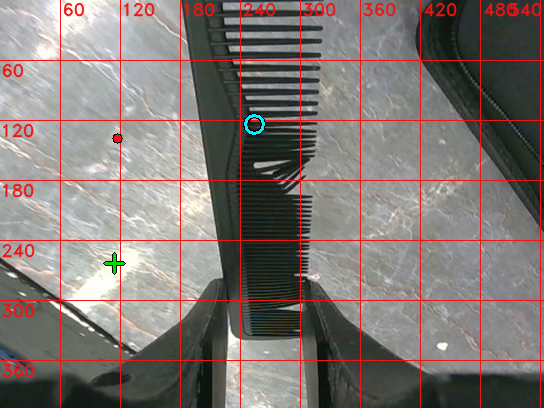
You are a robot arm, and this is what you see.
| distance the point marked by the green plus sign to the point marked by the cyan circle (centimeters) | 17.2 |
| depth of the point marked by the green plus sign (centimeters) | 24.6 |
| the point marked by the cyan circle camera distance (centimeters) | 10.5 |
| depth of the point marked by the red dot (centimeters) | 21.1 |
